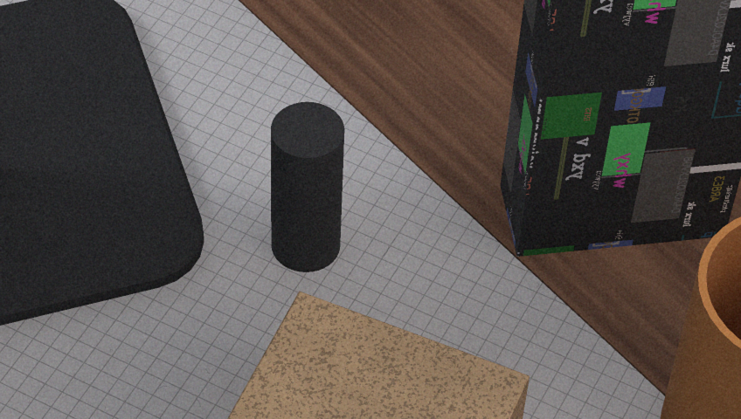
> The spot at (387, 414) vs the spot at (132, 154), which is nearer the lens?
spot at (387, 414)
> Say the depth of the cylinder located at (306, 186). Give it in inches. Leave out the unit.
33.1
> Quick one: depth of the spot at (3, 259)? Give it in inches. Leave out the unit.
34.3
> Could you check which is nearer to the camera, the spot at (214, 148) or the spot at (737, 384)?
spot at (737, 384)
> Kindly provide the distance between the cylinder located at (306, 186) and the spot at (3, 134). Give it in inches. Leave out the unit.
6.0
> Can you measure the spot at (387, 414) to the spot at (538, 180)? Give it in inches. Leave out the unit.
5.0
